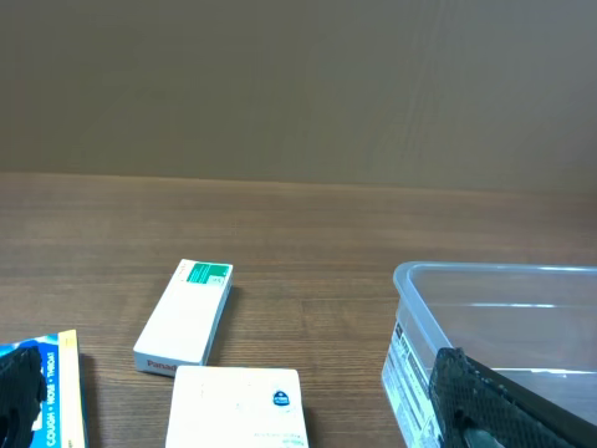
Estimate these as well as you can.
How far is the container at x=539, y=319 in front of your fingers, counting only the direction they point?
0.166 metres
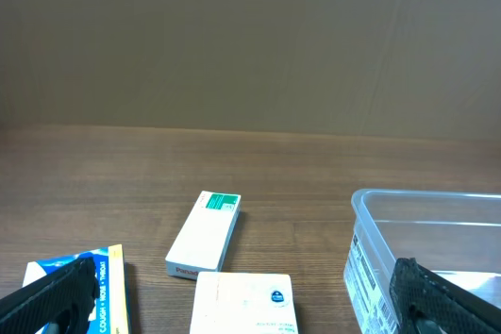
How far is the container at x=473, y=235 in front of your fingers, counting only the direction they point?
0.166 metres
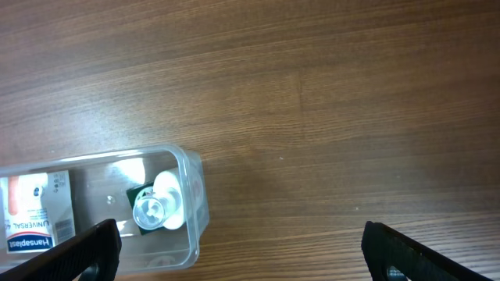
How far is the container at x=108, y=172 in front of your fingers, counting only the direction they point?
0.247 metres
